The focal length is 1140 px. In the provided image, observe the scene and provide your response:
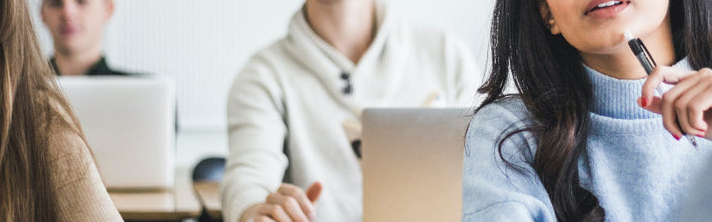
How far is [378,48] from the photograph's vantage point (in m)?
3.36

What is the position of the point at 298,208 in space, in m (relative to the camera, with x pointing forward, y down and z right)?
(2.33, 0.20, -0.12)

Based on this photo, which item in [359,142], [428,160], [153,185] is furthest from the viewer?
[153,185]

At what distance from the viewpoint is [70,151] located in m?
1.74

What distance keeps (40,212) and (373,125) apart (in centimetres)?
64

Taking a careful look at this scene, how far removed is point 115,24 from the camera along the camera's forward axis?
5.26 metres

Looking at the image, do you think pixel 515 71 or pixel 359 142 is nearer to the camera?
pixel 515 71

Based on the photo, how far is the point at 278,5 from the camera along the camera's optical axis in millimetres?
5313

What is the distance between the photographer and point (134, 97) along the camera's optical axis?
301 cm

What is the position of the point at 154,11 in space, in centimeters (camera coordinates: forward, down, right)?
(526, -46, -92)

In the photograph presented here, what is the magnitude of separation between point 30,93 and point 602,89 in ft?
2.78

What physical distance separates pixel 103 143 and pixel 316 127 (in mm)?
591

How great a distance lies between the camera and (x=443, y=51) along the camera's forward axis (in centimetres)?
342

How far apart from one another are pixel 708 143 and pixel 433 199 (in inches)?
23.9

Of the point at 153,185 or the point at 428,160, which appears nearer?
the point at 428,160

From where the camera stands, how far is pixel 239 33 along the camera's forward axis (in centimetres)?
530

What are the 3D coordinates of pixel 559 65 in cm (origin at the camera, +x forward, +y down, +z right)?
(172, -7, 31)

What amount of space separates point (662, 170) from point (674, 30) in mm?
281

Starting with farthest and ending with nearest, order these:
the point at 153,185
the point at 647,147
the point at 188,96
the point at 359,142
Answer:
the point at 188,96
the point at 153,185
the point at 359,142
the point at 647,147

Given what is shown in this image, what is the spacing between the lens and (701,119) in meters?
1.28

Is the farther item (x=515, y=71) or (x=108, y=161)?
(x=108, y=161)

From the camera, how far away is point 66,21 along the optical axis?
4234mm

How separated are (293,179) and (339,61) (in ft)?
1.20
